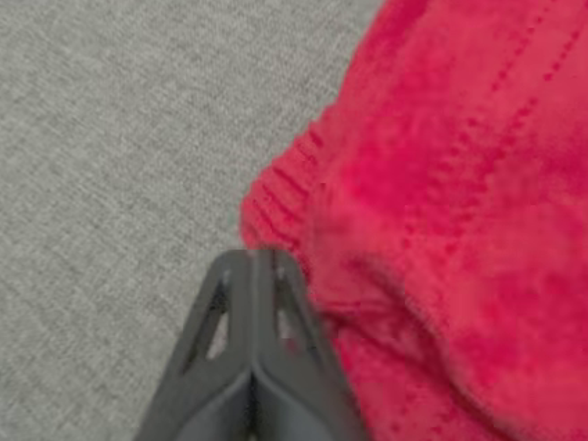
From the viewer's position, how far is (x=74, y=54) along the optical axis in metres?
0.168

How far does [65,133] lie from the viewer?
15.6cm

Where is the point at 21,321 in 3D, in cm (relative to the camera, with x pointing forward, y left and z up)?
(13.5, 5.5, -2.1)

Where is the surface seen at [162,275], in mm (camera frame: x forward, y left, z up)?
(134, 26, -11)

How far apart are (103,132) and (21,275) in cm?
3.7

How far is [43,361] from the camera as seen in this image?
0.427 ft

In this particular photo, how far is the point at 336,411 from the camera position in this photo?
0.073 m

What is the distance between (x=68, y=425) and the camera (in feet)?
0.405

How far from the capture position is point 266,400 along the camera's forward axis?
0.252 ft

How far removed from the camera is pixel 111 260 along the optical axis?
13.8 centimetres

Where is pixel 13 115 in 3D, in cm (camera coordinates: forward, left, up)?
(16.2, 6.9, 2.6)

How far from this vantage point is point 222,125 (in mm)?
149

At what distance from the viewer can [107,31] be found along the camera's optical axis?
0.170 metres
